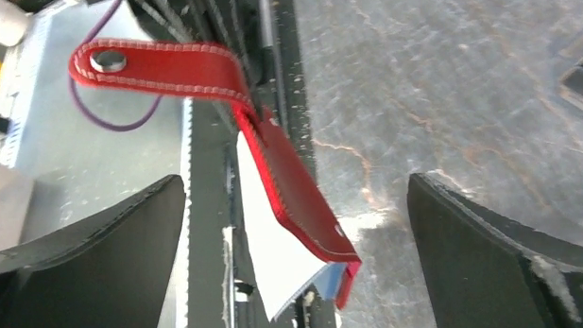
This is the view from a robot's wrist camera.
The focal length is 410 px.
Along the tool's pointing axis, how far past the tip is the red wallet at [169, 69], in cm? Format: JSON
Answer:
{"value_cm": 1.2}
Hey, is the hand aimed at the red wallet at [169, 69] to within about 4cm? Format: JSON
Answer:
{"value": false}
